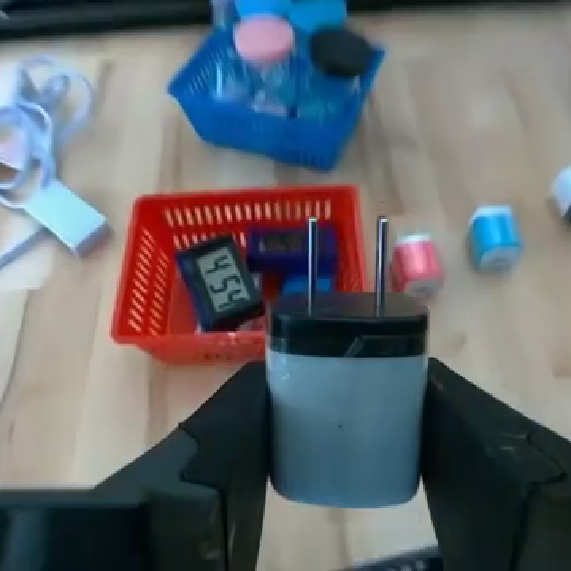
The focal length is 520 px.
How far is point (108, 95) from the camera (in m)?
0.500
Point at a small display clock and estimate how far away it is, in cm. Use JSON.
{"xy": [224, 294], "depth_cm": 32.1}
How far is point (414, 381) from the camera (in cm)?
8.6
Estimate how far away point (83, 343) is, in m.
0.360
